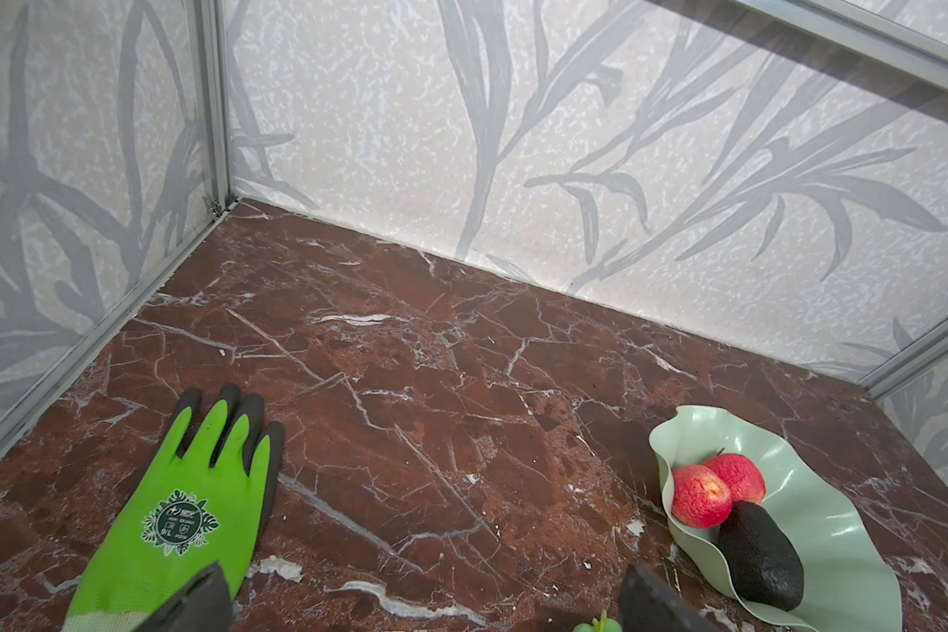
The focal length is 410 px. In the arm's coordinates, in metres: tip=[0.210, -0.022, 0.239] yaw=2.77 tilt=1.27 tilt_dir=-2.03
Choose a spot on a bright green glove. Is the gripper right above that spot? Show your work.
Bright green glove: pixel (193, 516)
Where the gripper would land: below the image
Gap right in the image ≈ -0.109 m
Gap up in the image ≈ 0.107 m
Image right, in the arm's axes = (cos(yaw), sin(yaw)) = (cos(2.77), sin(2.77)) = (-0.932, 0.363)
Image up, in the arm's axes = (-sin(yaw), cos(yaw)) = (-0.363, -0.932)
Move = gap right * image right + gap up * image up = -0.109 * (-0.932, 0.363) + 0.107 * (-0.363, -0.932) = (0.063, -0.139) m
New position = tip + move = (0.210, -0.022) + (0.063, -0.139) = (0.273, -0.161) m
Length of the move = sqrt(0.063^2 + (-0.139)^2) = 0.153 m
Lined up (within 0.02 m)? 0.153 >= 0.02, so no
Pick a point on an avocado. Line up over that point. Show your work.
Avocado: pixel (767, 572)
Where the gripper would land: below the image
Gap right in the image ≈ 0.366 m
Gap up in the image ≈ 0.096 m
Image right, in the arm's axes = (cos(yaw), sin(yaw)) = (cos(2.77), sin(2.77)) = (-0.932, 0.363)
Image up, in the arm's axes = (-sin(yaw), cos(yaw)) = (-0.363, -0.932)
Move = gap right * image right + gap up * image up = 0.366 * (-0.932, 0.363) + 0.096 * (-0.363, -0.932) = (-0.376, 0.043) m
New position = tip + move = (0.210, -0.022) + (-0.376, 0.043) = (-0.166, 0.021) m
Length of the move = sqrt((-0.376)^2 + 0.043^2) = 0.378 m
Lined up to begin with (within 0.02 m)? 0.378 >= 0.02, so no
